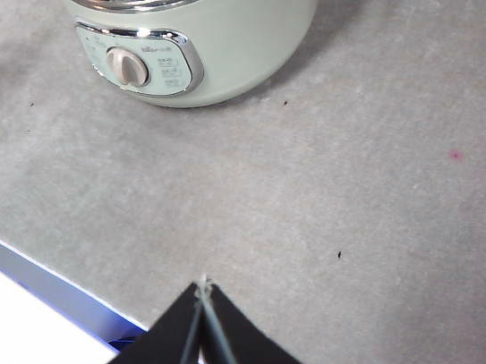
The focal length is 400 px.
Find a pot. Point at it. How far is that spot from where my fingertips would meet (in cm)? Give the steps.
Where the fingertips would meet: at (206, 291), depth ≈ 13.4 cm
Pot: at (227, 53), depth ≈ 34.2 cm
Ahead = object depth - fingertip depth = 34.2 - 13.4 = 20.8 cm
Right of the fingertips ≈ 1.8 cm
Down from the fingertips ≈ -16.1 cm
Straight-line distance = √(ahead² + right² + down²) = √(20.8² + 1.8² + (-16.1)²) = 26.4 cm
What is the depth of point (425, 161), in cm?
34.7
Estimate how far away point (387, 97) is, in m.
0.38
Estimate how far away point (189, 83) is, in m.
0.35
